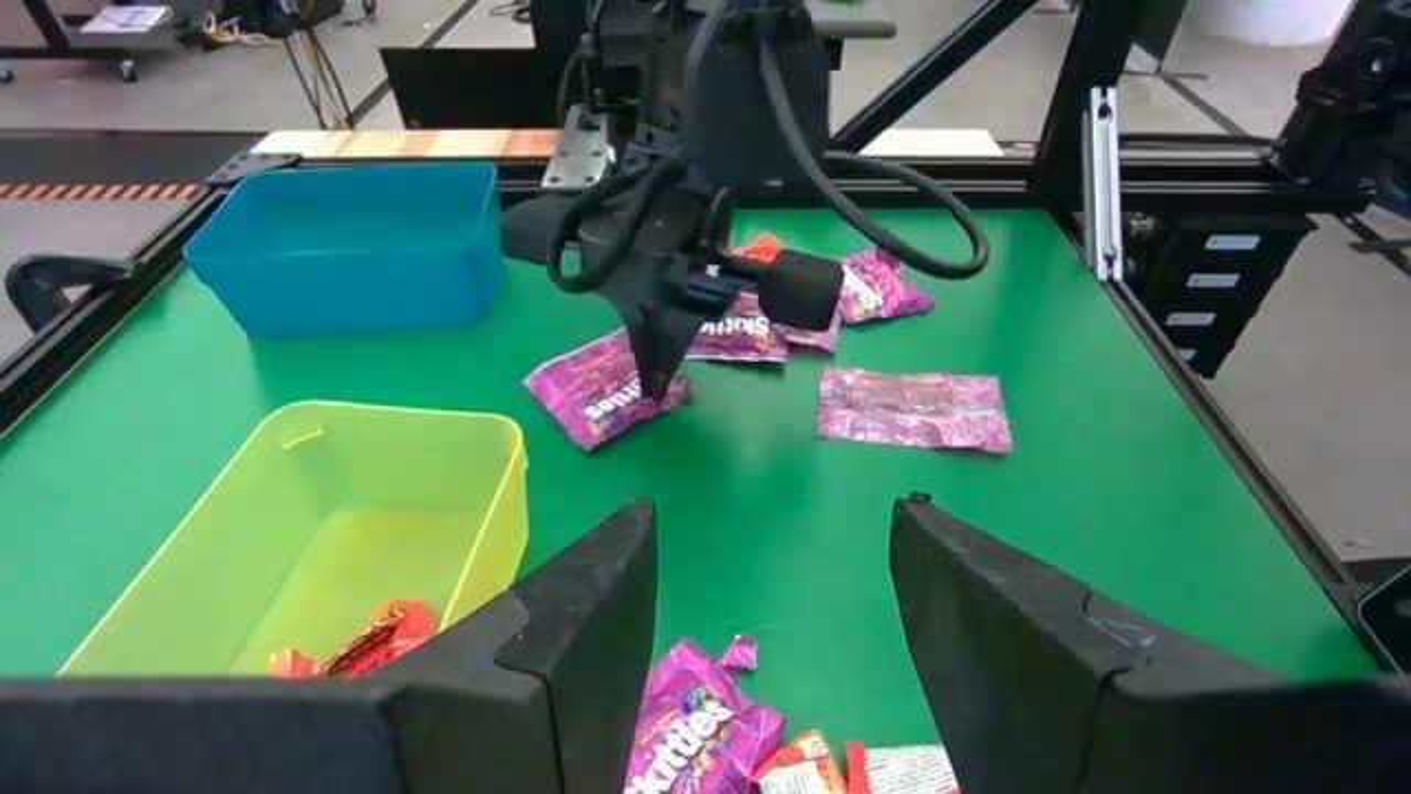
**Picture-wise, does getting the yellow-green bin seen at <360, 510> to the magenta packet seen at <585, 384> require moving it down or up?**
up

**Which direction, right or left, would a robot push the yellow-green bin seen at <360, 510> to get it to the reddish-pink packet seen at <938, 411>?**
right

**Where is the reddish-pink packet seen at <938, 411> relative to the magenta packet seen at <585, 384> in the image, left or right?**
right

